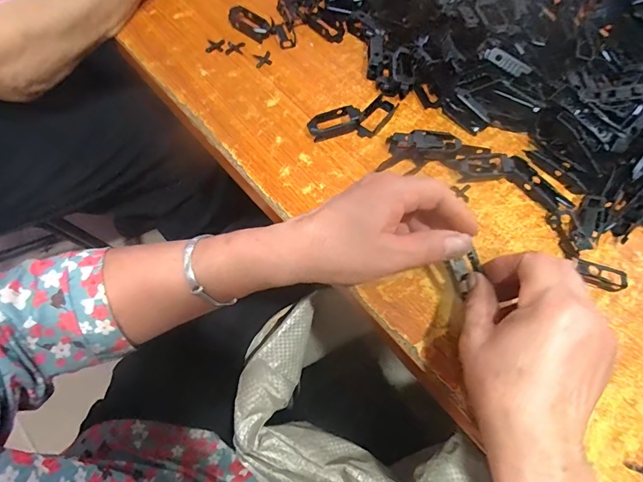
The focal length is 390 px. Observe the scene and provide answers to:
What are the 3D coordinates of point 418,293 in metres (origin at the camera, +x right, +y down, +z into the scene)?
(0.076, 0.041, 0.301)

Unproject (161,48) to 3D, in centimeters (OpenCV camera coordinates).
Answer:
(-16.5, -19.8, 39.7)

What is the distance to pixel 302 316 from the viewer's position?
41.1cm

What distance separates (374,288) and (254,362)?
6.85 inches

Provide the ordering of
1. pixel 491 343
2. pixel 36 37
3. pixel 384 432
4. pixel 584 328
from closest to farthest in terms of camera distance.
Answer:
pixel 584 328 → pixel 491 343 → pixel 36 37 → pixel 384 432

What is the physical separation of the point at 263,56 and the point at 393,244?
0.904 feet

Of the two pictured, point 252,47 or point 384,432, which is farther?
point 384,432

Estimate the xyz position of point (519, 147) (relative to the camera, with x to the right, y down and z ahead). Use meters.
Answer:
(0.191, -0.090, 0.371)

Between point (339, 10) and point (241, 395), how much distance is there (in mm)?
419

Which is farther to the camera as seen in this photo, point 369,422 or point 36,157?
point 369,422

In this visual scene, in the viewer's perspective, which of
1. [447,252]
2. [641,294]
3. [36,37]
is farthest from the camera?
[36,37]

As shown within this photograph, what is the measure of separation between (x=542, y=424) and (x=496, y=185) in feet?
0.709

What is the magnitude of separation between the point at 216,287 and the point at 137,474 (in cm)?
22.8

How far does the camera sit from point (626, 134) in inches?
13.40

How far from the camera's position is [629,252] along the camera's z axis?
33.0 cm

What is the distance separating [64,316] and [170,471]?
20.1 centimetres

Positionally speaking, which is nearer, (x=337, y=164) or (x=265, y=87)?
(x=337, y=164)

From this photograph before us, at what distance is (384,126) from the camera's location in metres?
0.372

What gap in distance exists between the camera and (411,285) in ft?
0.994

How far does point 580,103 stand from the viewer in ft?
1.161

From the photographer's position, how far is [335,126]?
35.9 centimetres

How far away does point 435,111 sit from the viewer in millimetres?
389

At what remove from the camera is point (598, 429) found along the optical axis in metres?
0.265
